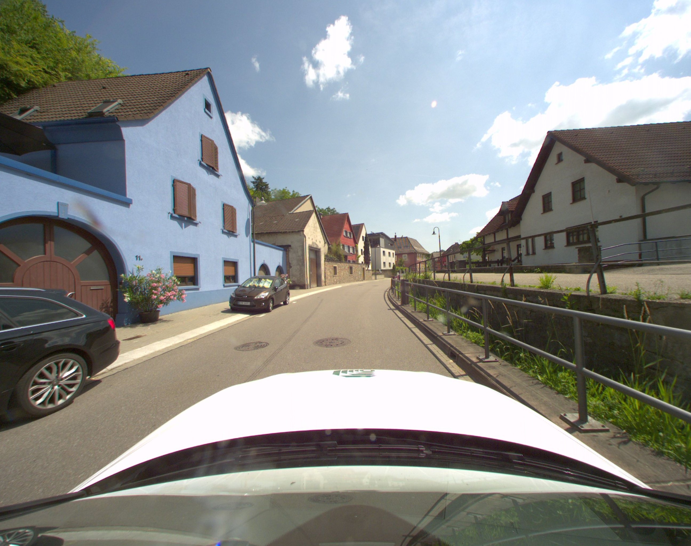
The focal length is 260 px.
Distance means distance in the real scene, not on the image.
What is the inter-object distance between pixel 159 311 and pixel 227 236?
6.56 meters

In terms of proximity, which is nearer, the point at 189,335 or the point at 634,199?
the point at 189,335

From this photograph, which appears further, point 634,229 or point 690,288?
point 634,229

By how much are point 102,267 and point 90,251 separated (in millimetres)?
633

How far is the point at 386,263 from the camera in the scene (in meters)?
67.6

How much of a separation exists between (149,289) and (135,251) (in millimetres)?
1372

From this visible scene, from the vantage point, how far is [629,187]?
12675 millimetres

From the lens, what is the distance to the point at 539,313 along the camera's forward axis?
4.64 m

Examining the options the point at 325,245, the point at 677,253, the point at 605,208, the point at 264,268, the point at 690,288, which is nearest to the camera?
the point at 690,288

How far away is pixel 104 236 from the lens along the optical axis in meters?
7.64

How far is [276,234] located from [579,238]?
2308 centimetres

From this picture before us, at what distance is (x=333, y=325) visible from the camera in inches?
306

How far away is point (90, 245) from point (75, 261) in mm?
1597

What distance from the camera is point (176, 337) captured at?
20.9ft

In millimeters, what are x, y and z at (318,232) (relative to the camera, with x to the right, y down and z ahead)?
(-3544, -4207, 28506)

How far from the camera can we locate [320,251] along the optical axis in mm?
28936

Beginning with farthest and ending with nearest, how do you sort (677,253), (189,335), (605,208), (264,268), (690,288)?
1. (264,268)
2. (605,208)
3. (677,253)
4. (189,335)
5. (690,288)

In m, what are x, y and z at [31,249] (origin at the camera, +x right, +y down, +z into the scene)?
(-10.14, -0.67, 8.23)

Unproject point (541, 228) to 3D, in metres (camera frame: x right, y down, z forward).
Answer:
(14.09, -3.16, 19.08)

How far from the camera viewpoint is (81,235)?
846cm

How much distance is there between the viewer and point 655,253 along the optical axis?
11.7m

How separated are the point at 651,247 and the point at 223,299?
68.0 feet

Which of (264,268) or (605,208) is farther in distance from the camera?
(264,268)
